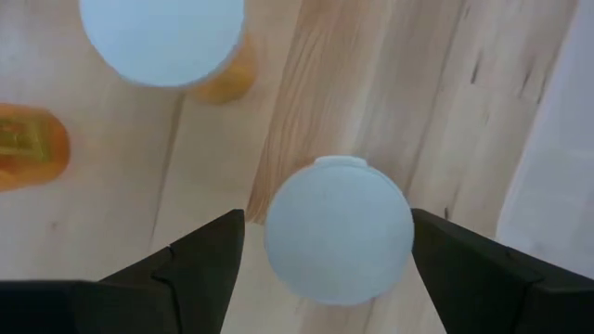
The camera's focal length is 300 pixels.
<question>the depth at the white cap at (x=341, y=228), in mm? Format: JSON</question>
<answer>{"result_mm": 88}</answer>
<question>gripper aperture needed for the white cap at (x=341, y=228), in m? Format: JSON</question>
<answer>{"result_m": 0.04}</answer>
